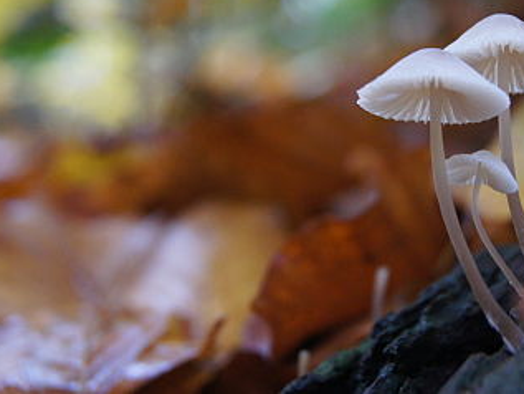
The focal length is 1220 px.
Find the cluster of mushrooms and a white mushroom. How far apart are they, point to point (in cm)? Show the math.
Cluster of mushrooms: at (463, 103), depth: about 16.6 cm
White mushroom: at (443, 105), depth: about 16.9 cm
Gap in the image plane: about 0.2 cm
Depth gap = 16.9 - 16.6 = 0.3 cm
Distance = sqrt(gap in the image plane^2 + depth gap^2) = sqrt(0.2^2 + 0.3^2) = 0.4 cm
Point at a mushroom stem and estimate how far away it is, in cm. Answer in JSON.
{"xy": [460, 244], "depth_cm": 15.6}
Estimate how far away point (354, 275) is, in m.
0.211
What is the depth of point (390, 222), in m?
0.217
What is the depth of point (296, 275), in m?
0.206
